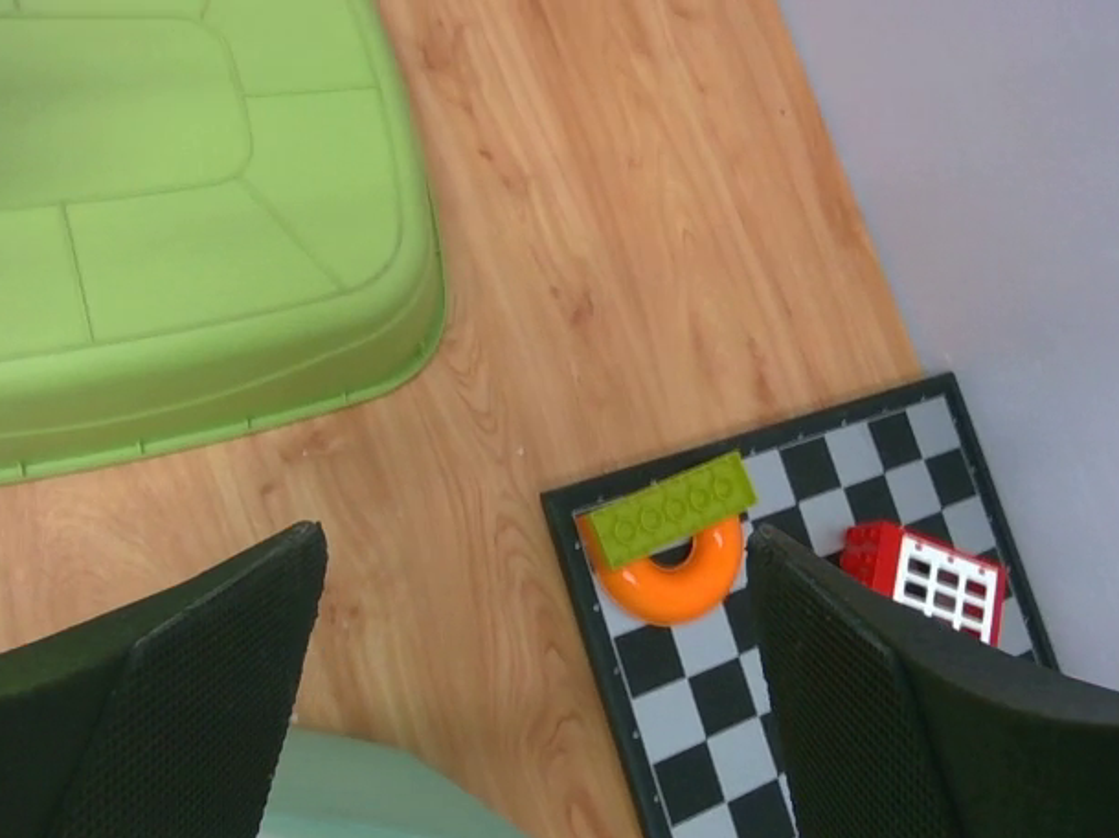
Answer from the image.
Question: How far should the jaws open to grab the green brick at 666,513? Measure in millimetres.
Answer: 33 millimetres

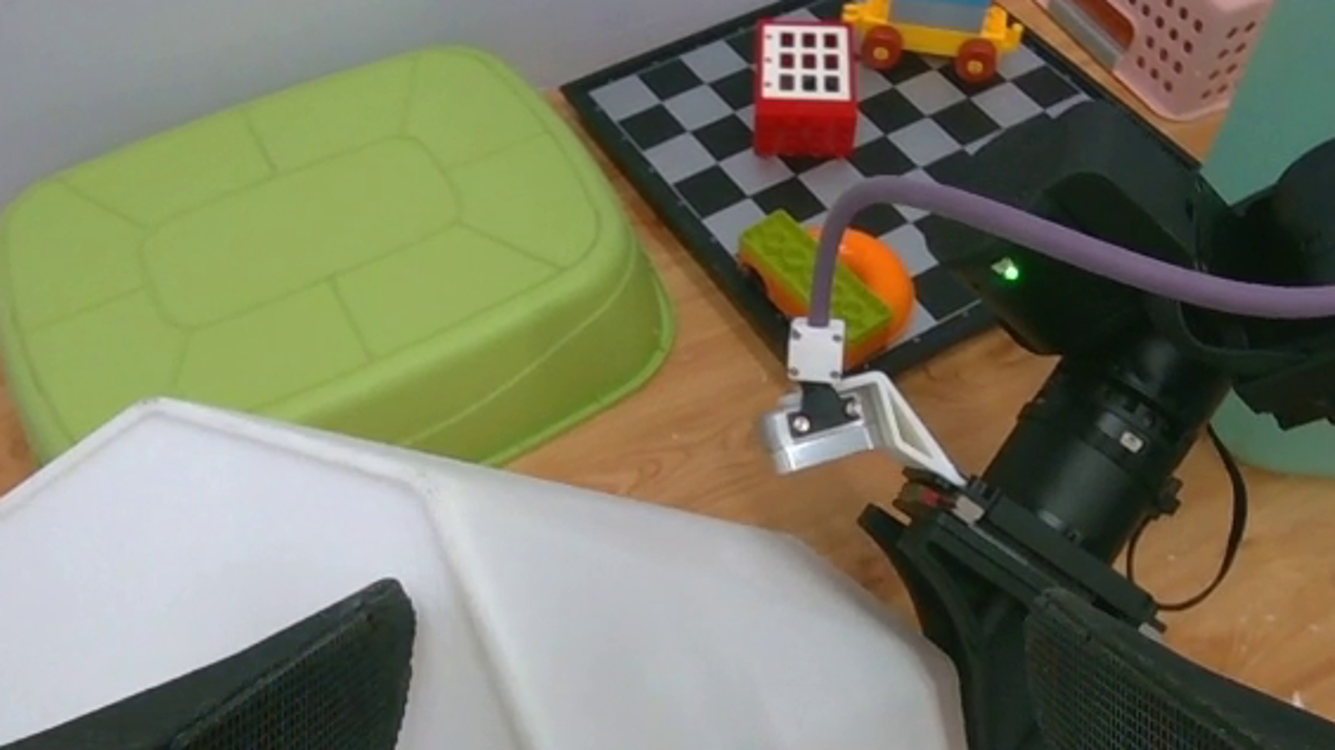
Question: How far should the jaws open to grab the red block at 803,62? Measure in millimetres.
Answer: 62 millimetres

